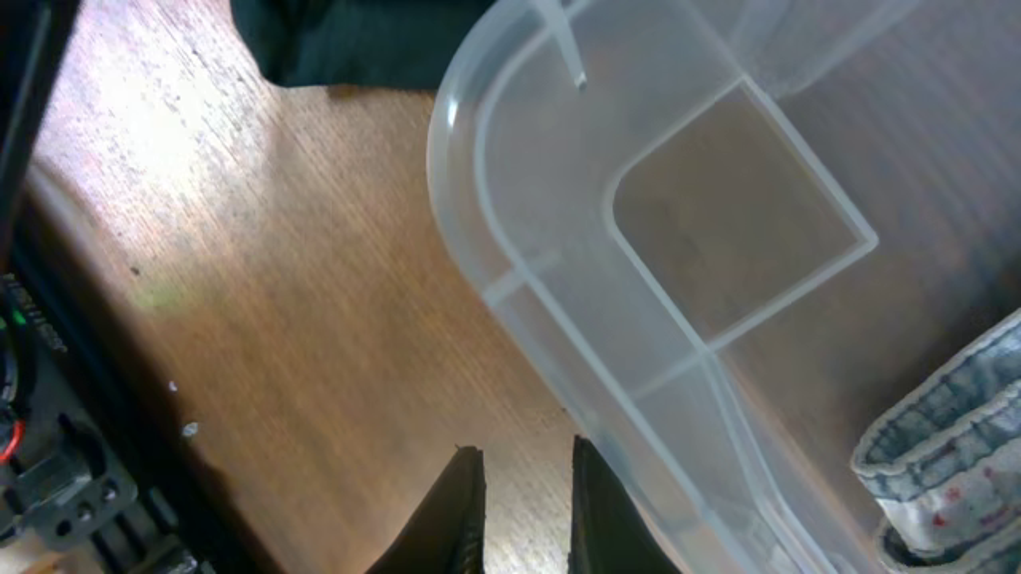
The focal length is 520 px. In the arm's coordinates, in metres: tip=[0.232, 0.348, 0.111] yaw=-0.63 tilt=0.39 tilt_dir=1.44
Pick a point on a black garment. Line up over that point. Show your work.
Black garment: pixel (362, 42)
Going straight down, the gripper lands at: (563, 343)
Offset right in the picture ≈ -0.078 m
Offset up in the picture ≈ 0.119 m
Picture right, in the arm's axes = (cos(yaw), sin(yaw)) = (cos(-0.63), sin(-0.63)) = (0.808, -0.589)
Picture up, in the arm's axes = (-sin(yaw), cos(yaw)) = (0.589, 0.808)
Move = offset right · picture right + offset up · picture up = -0.078 · (0.808, -0.589) + 0.119 · (0.589, 0.808) = (0.007, 0.142) m
Target = tip + move = (0.232, 0.348) + (0.007, 0.142) = (0.239, 0.490) m
Length of the move = √(0.007² + 0.142²) = 0.142 m
Lined up before the move (within 0.02 m)? 0.142 ≥ 0.02, so no
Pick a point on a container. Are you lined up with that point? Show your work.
Container: pixel (650, 217)
Going straight down, the gripper lands at: (563, 343)
Offset right in the picture ≈ 0.032 m
Offset up in the picture ≈ 0.051 m
Picture right, in the arm's axes = (cos(yaw), sin(yaw)) = (cos(-0.63), sin(-0.63)) = (0.808, -0.589)
Picture up, in the arm's axes = (-sin(yaw), cos(yaw)) = (0.589, 0.808)
Move = offset right · picture right + offset up · picture up = 0.032 · (0.808, -0.589) + 0.051 · (0.589, 0.808) = (0.056, 0.022) m
Target = tip + move = (0.232, 0.348) + (0.056, 0.022) = (0.288, 0.370) m
Length of the move = √(0.056² + 0.022²) = 0.060 m
Lined up (within 0.02 m)? 0.060 ≥ 0.02, so no
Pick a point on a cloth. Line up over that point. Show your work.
Cloth: pixel (937, 453)
Going straight down, the gripper lands at: (563, 343)
Offset right in the picture ≈ 0.123 m
Offset up in the picture ≈ -0.026 m
Picture right, in the arm's axes = (cos(yaw), sin(yaw)) = (cos(-0.63), sin(-0.63)) = (0.808, -0.589)
Picture up, in the arm's axes = (-sin(yaw), cos(yaw)) = (0.589, 0.808)
Move = offset right · picture right + offset up · picture up = 0.123 · (0.808, -0.589) + (-0.026) · (0.589, 0.808) = (0.084, -0.093) m
Target = tip + move = (0.232, 0.348) + (0.084, -0.093) = (0.316, 0.255) m
Length of the move = √(0.084² + (-0.093)²) = 0.125 m
Lined up before the move (within 0.02 m)? 0.125 ≥ 0.02, so no
